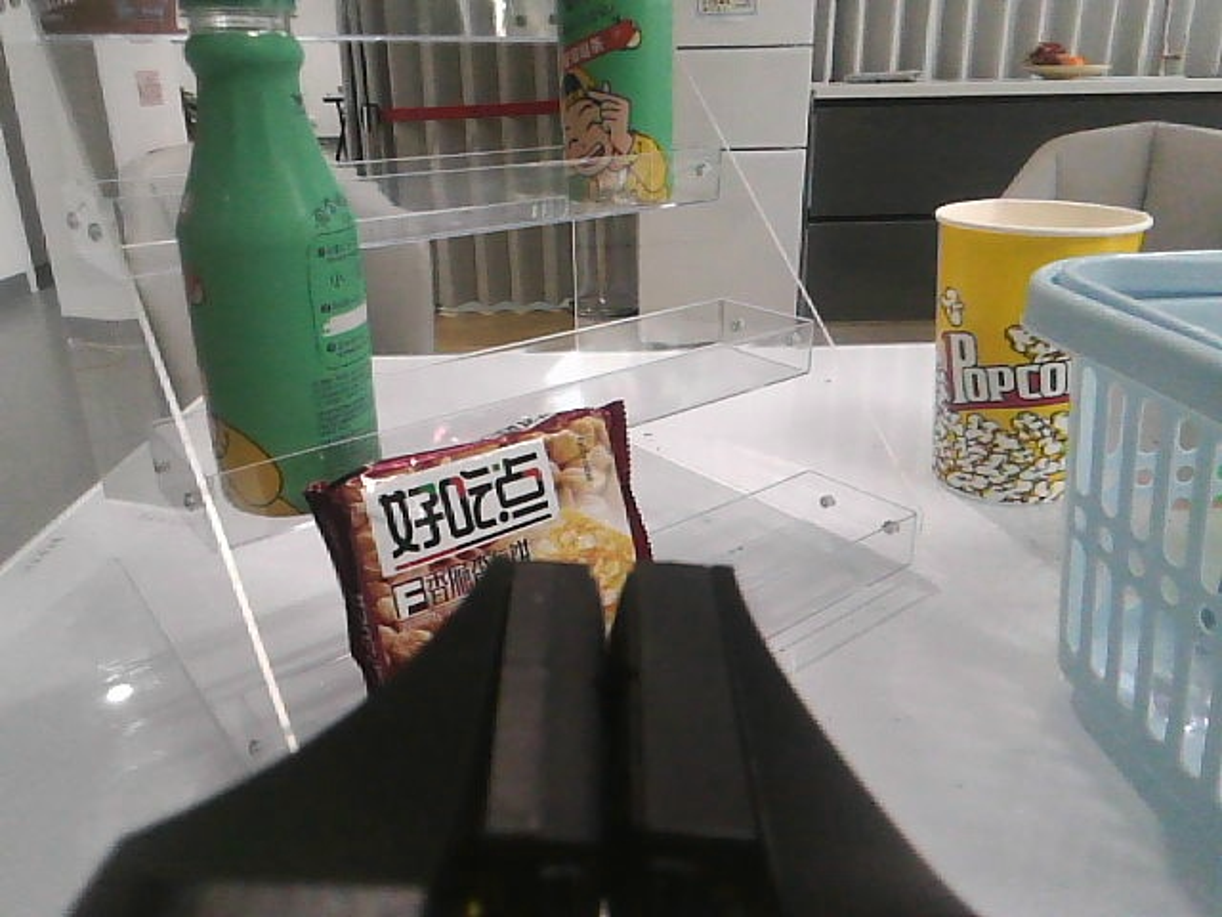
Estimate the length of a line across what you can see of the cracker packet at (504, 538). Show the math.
True span: about 13.3 cm
Edges: (339, 585), (635, 501)
Apparent span = sqrt((635 - 339)^2 + (585 - 501)^2) = 308 px
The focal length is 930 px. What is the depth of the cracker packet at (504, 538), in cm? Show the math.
Depth = focal length * true span / apparent span = 930 * 13.3 / 308 = 40.2 cm
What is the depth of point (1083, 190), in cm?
163.1
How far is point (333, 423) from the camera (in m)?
0.372
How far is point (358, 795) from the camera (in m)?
0.067
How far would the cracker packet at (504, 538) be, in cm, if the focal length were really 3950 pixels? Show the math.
Depth = focal length * true span / apparent span = 3950 * 13.3 / 308 = 170.6 cm
